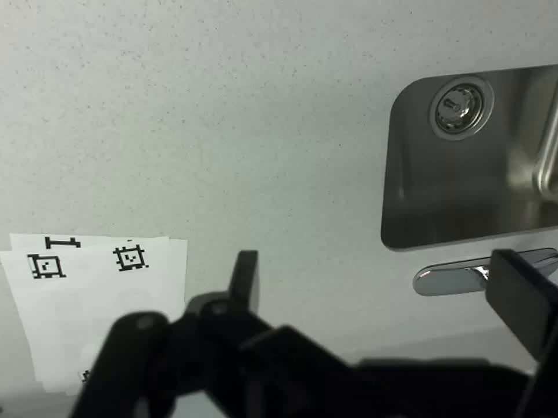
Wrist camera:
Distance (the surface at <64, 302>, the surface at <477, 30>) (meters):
0.650
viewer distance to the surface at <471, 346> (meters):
0.783
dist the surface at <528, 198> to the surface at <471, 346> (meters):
0.300
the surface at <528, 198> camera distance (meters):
0.799
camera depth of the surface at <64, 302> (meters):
0.617
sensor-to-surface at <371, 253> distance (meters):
0.649
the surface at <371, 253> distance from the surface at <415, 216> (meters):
0.185
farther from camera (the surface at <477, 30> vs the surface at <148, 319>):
surface at <477, 30>
